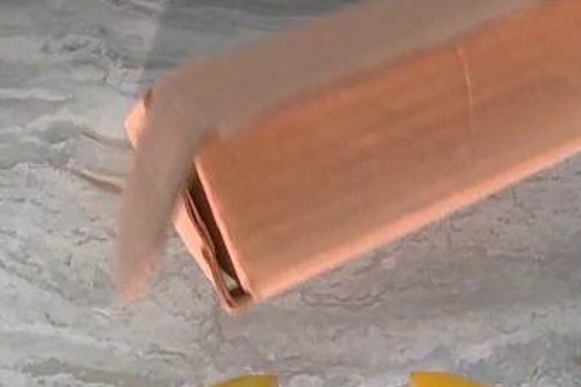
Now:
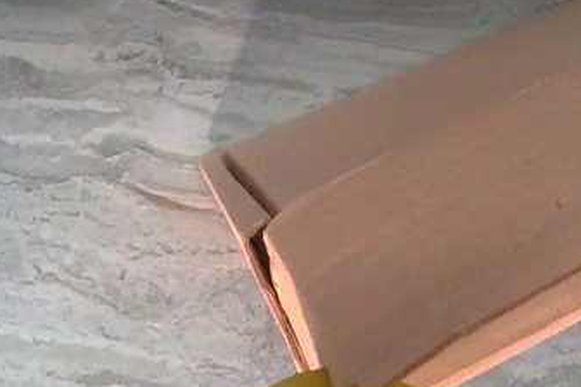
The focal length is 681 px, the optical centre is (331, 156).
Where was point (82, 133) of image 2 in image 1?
[28, 121]
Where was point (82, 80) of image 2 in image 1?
[28, 70]
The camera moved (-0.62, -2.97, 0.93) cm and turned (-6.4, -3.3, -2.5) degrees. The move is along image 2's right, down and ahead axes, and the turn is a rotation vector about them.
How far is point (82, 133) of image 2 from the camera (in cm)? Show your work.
Match in image 1: (28, 121)
Lens distortion: small
Corrected for the turn = (28, 121) rotated by (6.4, 3.3, 2.5) degrees = (74, 33)
Parallax in y = 33 − 133 = -100 px
Pixels from centre = 33 − 156 = -123 px
Depth = (focal length × move down − pixels from centre × move ahead) ÷ parallax = (681 × (-2.97) − (-123) × 0.93) ÷ (-100) = (-2022.57 − (-114.39)) ÷ (-100) = -1908.18 ÷ (-100) = 19.1 cm
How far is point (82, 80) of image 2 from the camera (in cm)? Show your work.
Match in image 1: (28, 70)
Lens distortion: small
Corrected for the turn = (28, 70) rotated by (6.4, 3.3, 2.5) degrees = (74, -18)
Parallax in y = -18 − 80 = -98 px
Pixels from centre = -18 − 156 = -174 px
Depth = (focal length × move down − pixels from centre × move ahead) ÷ parallax = (681 × (-2.97) − (-174) × 0.93) ÷ (-98) = (-2022.57 − (-161.82)) ÷ (-98) = -1860.75 ÷ (-98) = 19.0 cm
